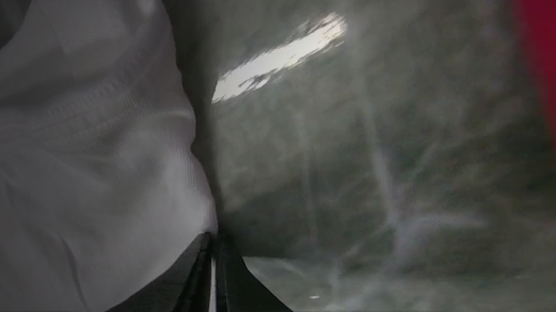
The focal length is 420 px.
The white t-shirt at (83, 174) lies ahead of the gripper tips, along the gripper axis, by fifteen millimetres.
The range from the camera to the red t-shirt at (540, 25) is eighty-two millimetres.
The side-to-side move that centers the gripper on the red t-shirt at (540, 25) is sixty-seven millimetres right.
